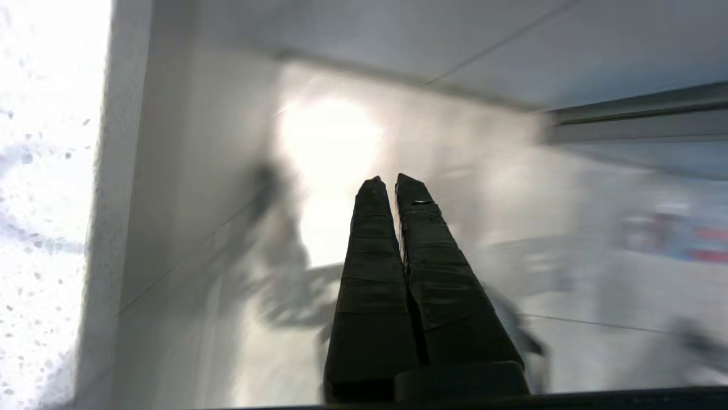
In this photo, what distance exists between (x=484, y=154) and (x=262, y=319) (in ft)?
2.599

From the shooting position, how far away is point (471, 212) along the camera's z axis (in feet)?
3.573

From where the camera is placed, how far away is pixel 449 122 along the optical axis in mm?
1043

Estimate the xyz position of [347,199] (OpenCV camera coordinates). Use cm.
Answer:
(-3.0, -2.5, 103.0)

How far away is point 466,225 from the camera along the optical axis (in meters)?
1.092

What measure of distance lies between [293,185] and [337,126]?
199 mm

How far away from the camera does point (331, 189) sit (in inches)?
40.39

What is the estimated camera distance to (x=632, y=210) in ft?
3.803

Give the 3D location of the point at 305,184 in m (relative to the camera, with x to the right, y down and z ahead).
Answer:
(-0.146, -0.064, 1.015)

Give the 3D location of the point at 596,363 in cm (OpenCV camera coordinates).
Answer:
(79.4, 51.5, 121.2)

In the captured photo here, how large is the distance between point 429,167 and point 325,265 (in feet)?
1.328

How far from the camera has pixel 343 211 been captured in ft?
3.392

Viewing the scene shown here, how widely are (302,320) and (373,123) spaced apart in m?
0.592

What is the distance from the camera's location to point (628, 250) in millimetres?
1176

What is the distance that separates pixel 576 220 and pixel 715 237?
34.0 cm

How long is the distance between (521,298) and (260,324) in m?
0.796

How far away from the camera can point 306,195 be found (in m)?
1.019

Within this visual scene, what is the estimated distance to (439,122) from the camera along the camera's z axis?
3.410 feet
